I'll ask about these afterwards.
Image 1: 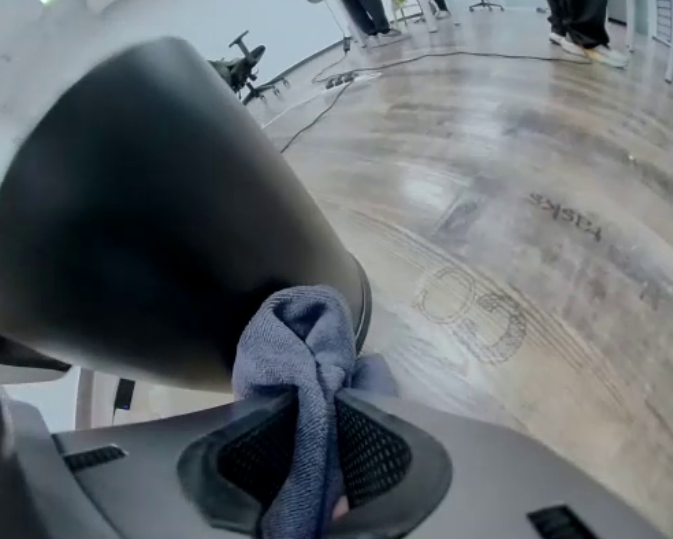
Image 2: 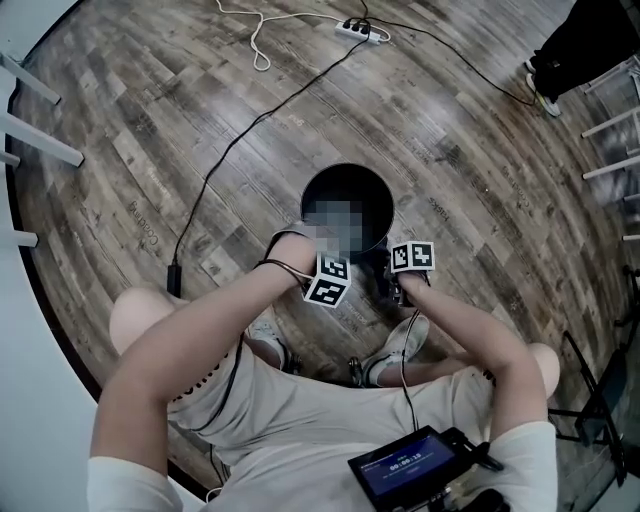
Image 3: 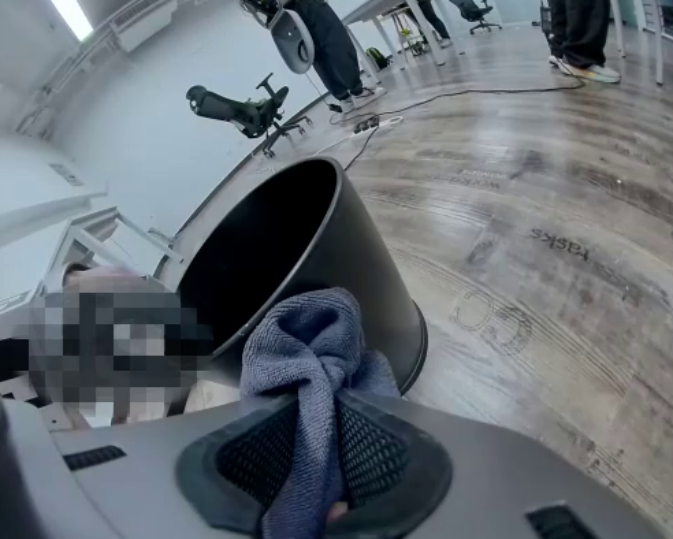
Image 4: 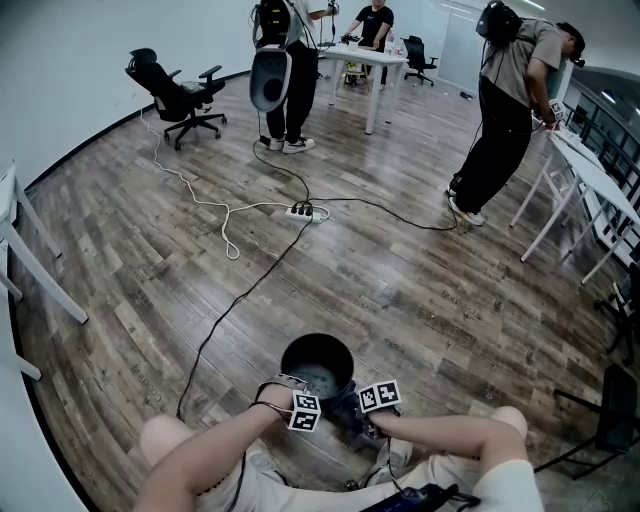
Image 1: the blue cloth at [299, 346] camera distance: 4.0 in.
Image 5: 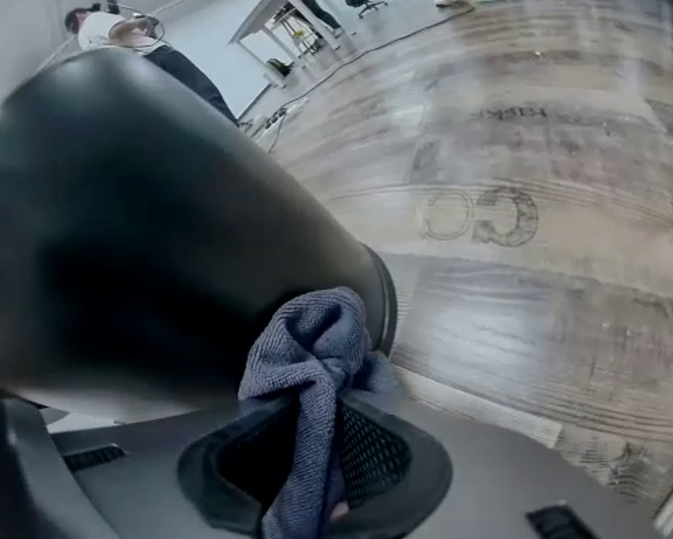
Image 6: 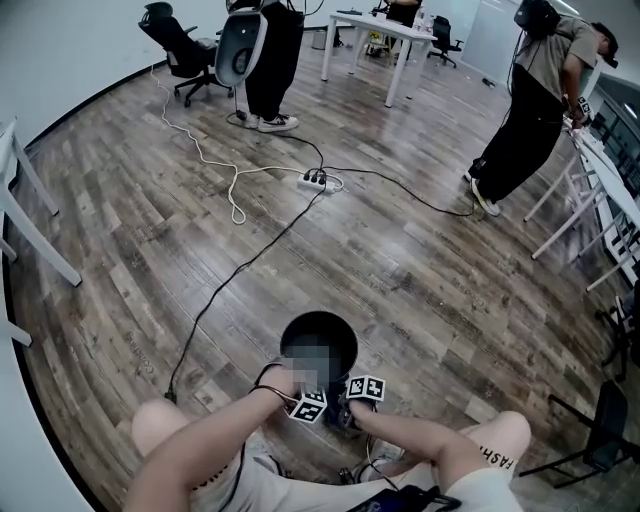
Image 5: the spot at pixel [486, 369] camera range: 4.9 in.
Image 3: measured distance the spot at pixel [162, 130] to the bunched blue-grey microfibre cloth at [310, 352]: 157.4 in.
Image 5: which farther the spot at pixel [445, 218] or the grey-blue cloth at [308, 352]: The spot at pixel [445, 218].
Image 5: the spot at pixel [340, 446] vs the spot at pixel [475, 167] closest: The spot at pixel [340, 446].
